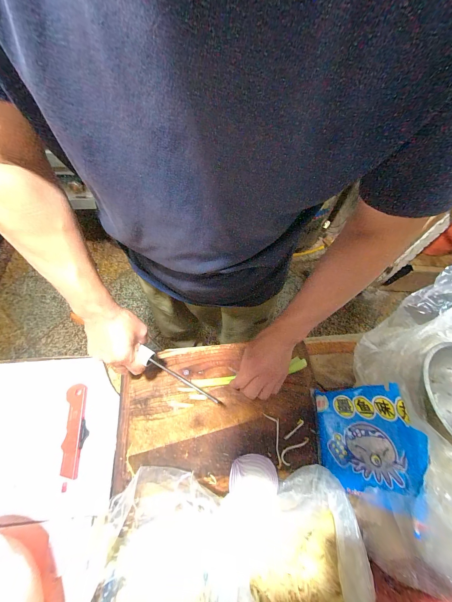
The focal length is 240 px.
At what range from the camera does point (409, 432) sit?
0.32 meters

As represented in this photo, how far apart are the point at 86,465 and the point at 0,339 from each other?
51.69 inches

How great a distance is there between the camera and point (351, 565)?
1.099ft

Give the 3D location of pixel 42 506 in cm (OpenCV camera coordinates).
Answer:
(-31.4, 35.3, 40.9)

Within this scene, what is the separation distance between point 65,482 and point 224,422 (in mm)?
292

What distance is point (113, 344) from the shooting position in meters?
0.37

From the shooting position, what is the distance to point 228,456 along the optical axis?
43.5cm

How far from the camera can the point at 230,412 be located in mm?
470

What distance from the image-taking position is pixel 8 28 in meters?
0.15

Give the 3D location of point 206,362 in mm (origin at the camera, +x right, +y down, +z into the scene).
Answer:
(-42, 132, 511)

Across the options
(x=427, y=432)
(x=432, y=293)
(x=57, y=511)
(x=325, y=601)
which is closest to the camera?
(x=427, y=432)

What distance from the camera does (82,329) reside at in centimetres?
137.2

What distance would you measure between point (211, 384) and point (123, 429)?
182 mm

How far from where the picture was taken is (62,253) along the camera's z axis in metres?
0.31

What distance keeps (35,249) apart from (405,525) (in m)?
0.59

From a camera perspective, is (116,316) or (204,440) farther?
(204,440)

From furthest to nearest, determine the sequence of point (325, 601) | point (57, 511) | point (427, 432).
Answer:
point (57, 511)
point (325, 601)
point (427, 432)

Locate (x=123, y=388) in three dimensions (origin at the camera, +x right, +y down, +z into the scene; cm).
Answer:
(-20.7, 17.5, 48.1)

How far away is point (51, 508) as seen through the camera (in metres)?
0.41

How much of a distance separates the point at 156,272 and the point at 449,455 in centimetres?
46.2

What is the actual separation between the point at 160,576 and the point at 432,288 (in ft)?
2.24

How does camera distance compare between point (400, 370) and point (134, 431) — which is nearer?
point (400, 370)

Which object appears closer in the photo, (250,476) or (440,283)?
(250,476)
